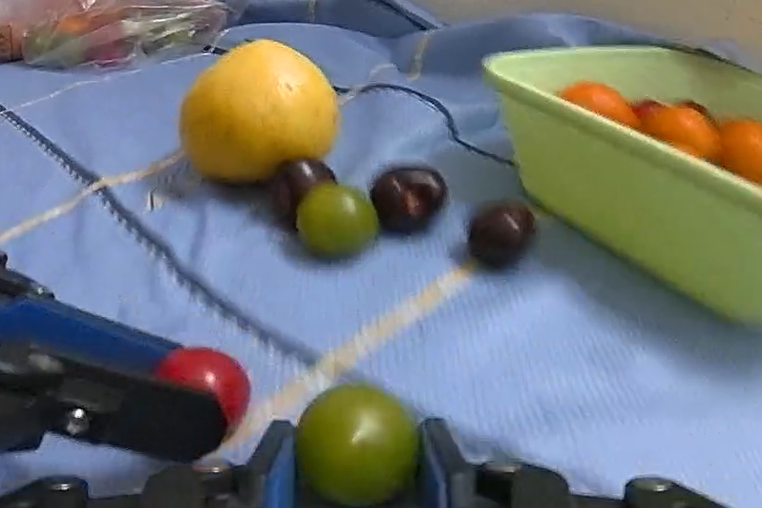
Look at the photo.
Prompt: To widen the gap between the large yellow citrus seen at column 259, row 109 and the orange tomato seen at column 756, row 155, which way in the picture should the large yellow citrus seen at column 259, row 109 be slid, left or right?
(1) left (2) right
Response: (1)

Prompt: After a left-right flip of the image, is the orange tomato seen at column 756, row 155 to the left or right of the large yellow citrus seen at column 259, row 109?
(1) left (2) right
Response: (1)

